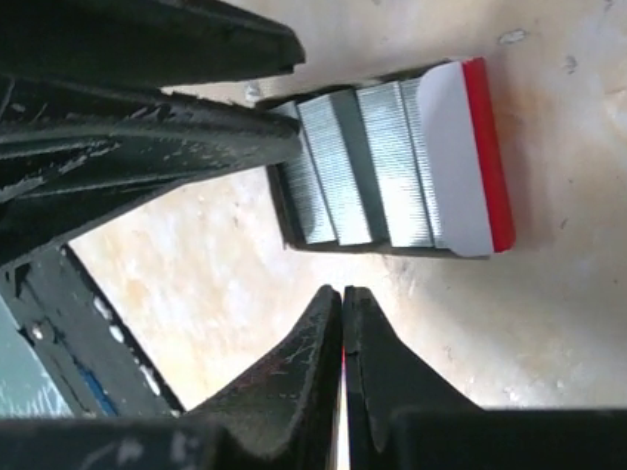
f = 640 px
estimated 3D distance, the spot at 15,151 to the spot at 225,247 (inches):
4
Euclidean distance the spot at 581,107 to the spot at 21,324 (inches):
16
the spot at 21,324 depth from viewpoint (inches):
17
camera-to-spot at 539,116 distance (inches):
5
